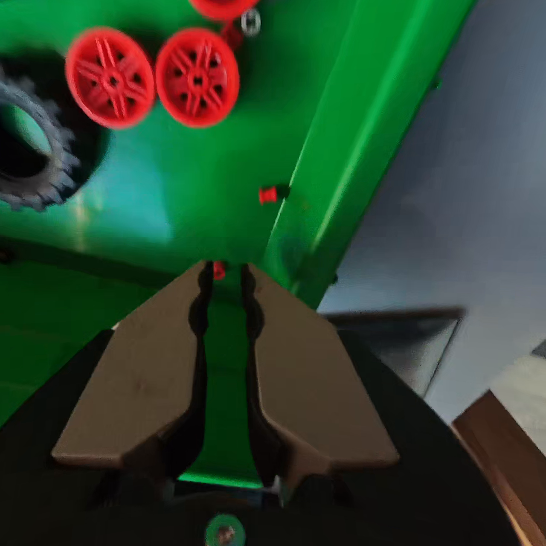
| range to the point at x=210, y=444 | 133 mm |
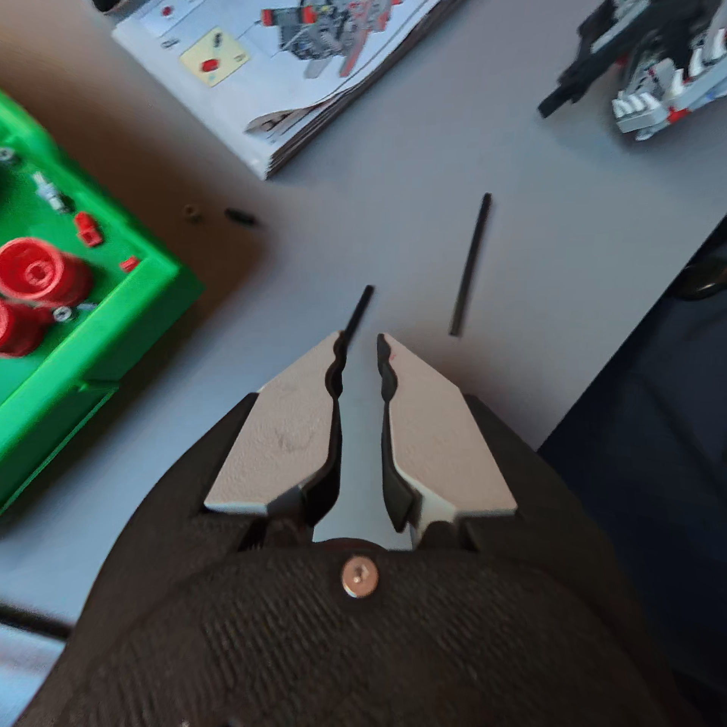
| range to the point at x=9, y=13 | 180 mm |
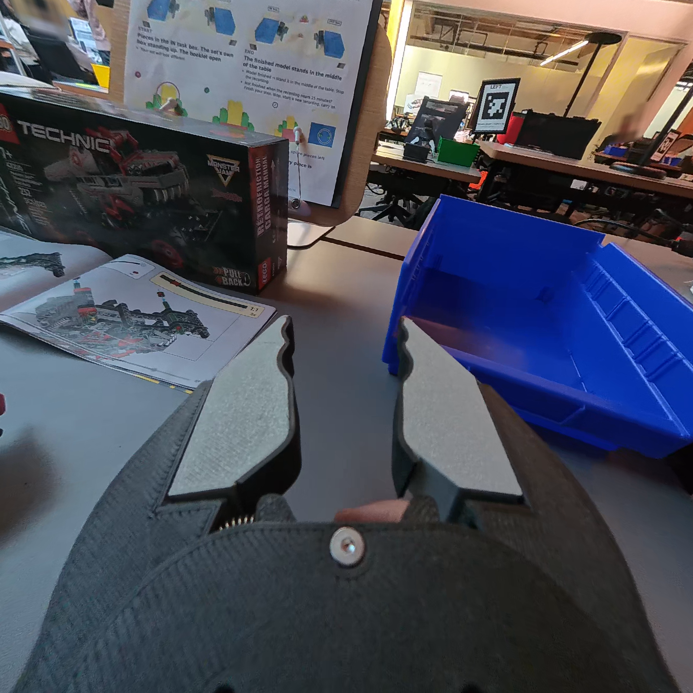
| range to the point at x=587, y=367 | 293 mm |
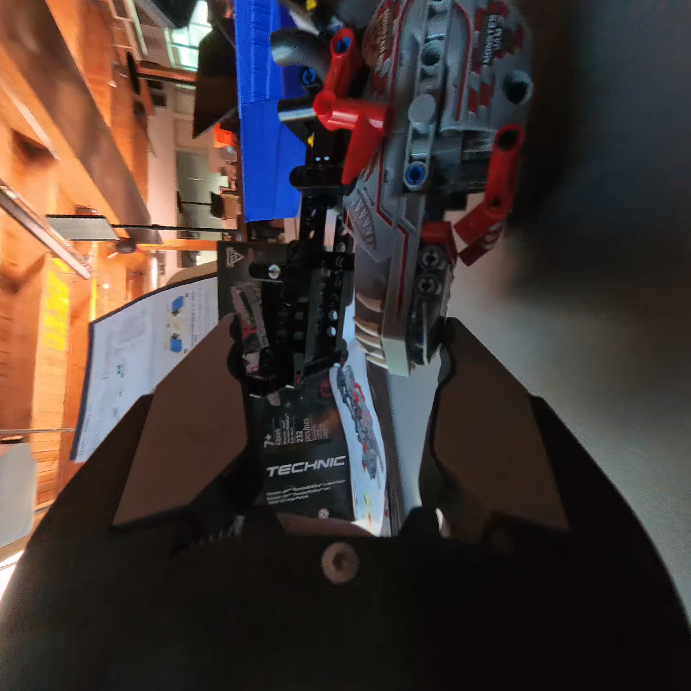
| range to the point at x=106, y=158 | 4568 mm |
